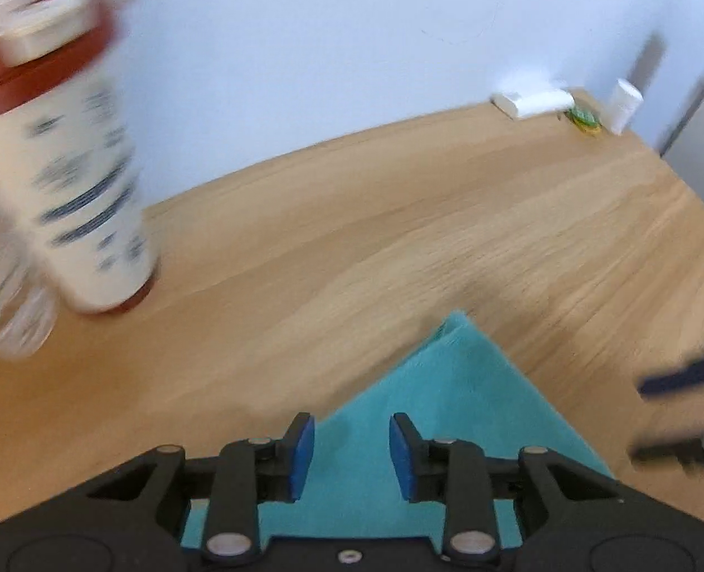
Tell me how far into the scene the spot at pixel <148, 168> sits, measured from the camera. (in cm)
26.9 centimeters.

From the camera, how far is the tumbler @ <74, 173>, in cm?
14.7 centimeters.

Less than 15 centimeters between the lens and the towel @ <442, 402>? Write 1 for yes and 0 for no.
0

What is the depth value of the spot at pixel <534, 13>, in cm?
33.1 centimeters.

Say the depth of the white box @ <534, 98>. (in cm)
44.7 centimeters.

Is it the spot at pixel <453, 300> or the spot at pixel <268, 180> that's farther from the camera?
The spot at pixel <268, 180>.

